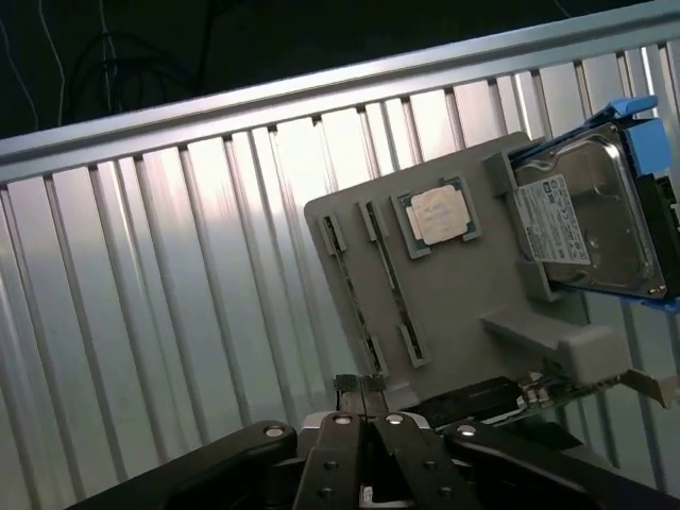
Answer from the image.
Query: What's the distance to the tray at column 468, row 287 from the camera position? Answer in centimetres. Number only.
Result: 36.3
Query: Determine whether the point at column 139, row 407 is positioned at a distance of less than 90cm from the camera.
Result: Yes.
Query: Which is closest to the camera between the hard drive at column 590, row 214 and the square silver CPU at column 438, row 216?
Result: hard drive
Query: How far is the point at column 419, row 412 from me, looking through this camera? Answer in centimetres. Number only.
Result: 31.5
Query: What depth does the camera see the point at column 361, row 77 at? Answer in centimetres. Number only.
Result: 36.8
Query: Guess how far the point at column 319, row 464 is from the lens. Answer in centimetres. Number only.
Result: 8.4
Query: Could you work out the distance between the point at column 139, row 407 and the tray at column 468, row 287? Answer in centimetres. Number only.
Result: 30.8
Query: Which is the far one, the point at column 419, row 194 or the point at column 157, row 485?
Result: point at column 419, row 194
